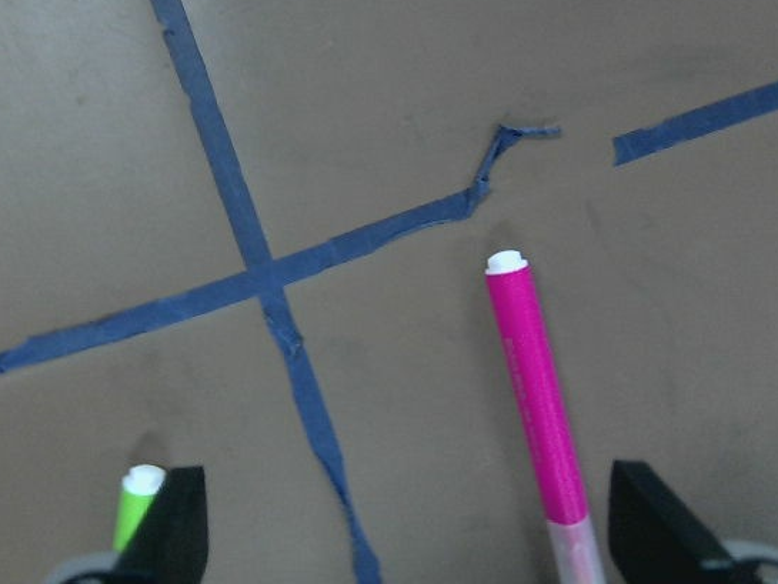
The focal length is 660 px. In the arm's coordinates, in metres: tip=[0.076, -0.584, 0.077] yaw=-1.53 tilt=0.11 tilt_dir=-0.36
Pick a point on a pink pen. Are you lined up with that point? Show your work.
Pink pen: at (518, 316)
Going straight down, the gripper lands at: (379, 405)
Error right in the image: about 0.049 m
Error up in the image: about 0.032 m
Image right, in the arm's axes = (cos(yaw), sin(yaw)) = (cos(-1.53), sin(-1.53)) = (0.041, -0.999)
Image up, in the arm's axes = (-sin(yaw), cos(yaw)) = (0.999, 0.041)
Move = error right * image right + error up * image up = 0.049 * (0.041, -0.999) + 0.032 * (0.999, 0.041) = (0.034, -0.048) m
Goal = tip + move = (0.076, -0.584) + (0.034, -0.048) = (0.110, -0.632) m
Length of the move = sqrt(0.034^2 + (-0.048)^2) = 0.059 m
Lined up (within 0.02 m)? 0.059 >= 0.02, so no
